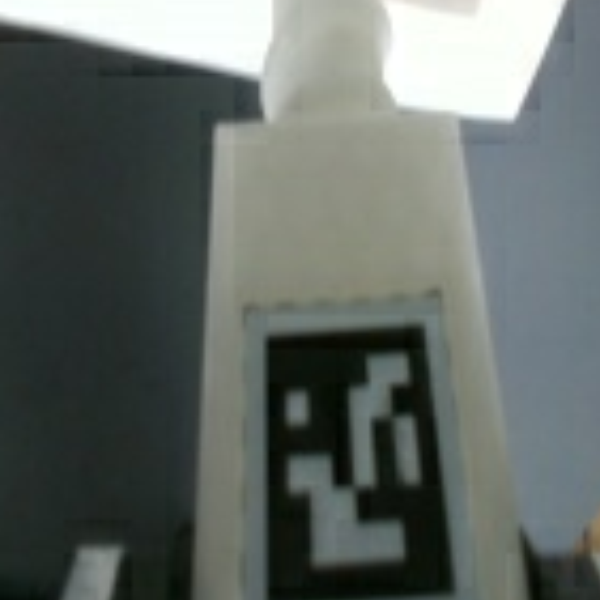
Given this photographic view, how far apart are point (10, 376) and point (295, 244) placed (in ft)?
0.871

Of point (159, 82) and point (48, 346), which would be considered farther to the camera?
point (48, 346)

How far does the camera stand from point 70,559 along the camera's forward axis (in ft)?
1.380

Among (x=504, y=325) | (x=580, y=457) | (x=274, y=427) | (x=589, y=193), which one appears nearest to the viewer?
(x=274, y=427)

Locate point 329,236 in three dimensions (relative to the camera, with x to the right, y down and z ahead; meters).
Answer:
(0.004, -0.004, 0.083)

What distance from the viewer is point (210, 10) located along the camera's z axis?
16.6 cm

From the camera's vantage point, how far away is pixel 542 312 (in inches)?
11.39

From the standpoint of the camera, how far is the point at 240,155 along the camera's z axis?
8.7 centimetres

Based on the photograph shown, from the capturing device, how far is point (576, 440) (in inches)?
13.64

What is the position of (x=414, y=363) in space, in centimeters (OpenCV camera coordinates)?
(1.3, 0.4, 7.8)

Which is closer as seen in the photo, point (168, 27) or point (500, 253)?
point (168, 27)

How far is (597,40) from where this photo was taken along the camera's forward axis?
212 millimetres

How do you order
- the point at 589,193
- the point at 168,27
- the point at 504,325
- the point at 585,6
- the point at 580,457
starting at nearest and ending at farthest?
the point at 168,27 < the point at 585,6 < the point at 589,193 < the point at 504,325 < the point at 580,457

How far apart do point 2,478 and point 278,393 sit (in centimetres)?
33.1

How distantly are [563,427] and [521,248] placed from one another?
0.098 meters

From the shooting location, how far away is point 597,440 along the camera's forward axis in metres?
0.347

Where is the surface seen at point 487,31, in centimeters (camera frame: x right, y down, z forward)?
(4.8, -3.9, 17.0)

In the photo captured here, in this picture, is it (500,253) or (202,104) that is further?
(500,253)

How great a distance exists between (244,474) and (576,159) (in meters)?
0.199

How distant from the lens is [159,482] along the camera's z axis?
14.52 inches

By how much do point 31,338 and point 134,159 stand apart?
0.296 feet

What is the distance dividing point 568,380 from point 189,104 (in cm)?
19.7

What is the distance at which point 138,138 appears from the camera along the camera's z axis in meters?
0.234
